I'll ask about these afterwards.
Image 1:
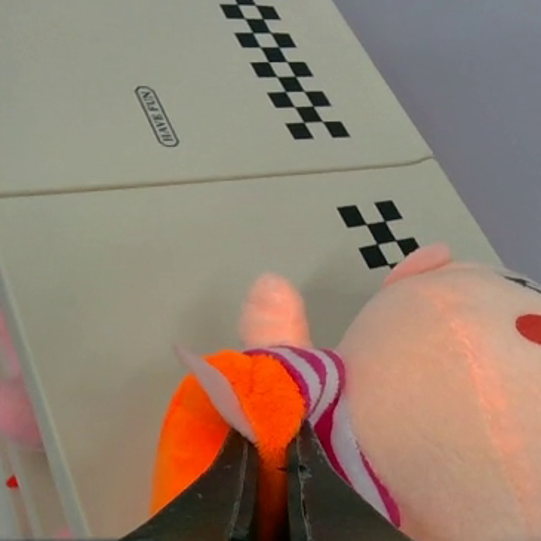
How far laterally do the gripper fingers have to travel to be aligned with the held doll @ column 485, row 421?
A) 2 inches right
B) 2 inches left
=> A
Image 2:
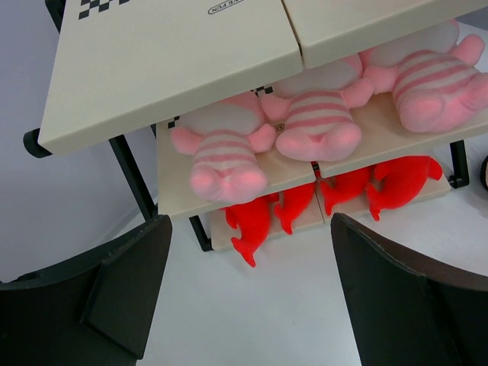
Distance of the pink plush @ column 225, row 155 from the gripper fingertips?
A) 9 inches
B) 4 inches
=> A
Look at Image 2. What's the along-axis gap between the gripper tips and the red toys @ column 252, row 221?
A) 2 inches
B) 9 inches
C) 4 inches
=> B
